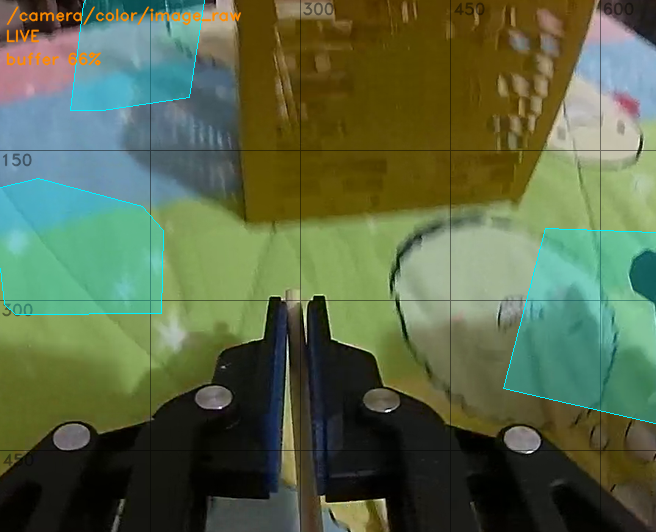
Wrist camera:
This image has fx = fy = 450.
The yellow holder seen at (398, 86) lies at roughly 165 mm from the camera.
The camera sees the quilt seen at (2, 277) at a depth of 173 mm.
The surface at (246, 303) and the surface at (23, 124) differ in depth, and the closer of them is the surface at (246, 303).
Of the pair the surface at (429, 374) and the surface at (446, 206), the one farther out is the surface at (446, 206).
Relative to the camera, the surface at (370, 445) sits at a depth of 70 mm.
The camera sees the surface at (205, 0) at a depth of 971 mm.
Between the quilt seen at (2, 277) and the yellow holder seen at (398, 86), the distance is 196 mm.
